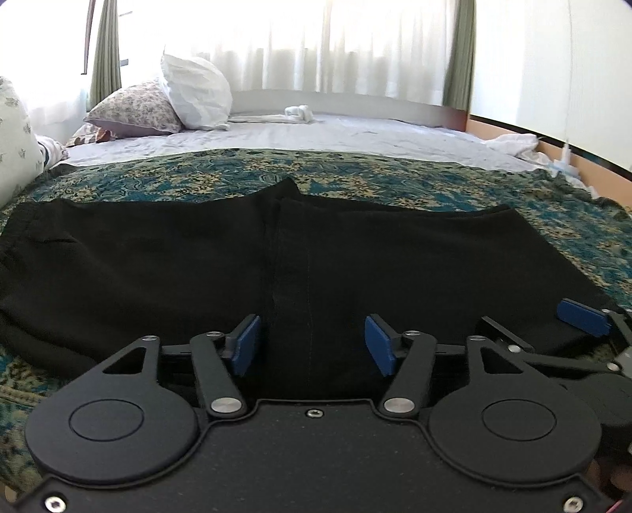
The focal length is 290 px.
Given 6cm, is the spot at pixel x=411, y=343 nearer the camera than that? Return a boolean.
false
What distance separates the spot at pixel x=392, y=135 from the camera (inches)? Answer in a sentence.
From the lens, the spot at pixel x=392, y=135 is about 40in away.
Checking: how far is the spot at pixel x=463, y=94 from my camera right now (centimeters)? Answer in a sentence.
The spot at pixel x=463, y=94 appears at a camera distance of 149cm.
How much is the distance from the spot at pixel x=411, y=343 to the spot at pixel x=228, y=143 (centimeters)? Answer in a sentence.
Going straight from the spot at pixel x=411, y=343 to the spot at pixel x=228, y=143 covers 75cm.
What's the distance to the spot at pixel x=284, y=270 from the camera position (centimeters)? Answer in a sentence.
Along the camera's viewing axis, the spot at pixel x=284, y=270 is 21cm out.
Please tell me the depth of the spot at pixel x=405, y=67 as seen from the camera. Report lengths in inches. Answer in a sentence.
The spot at pixel x=405, y=67 is at a depth of 59in.
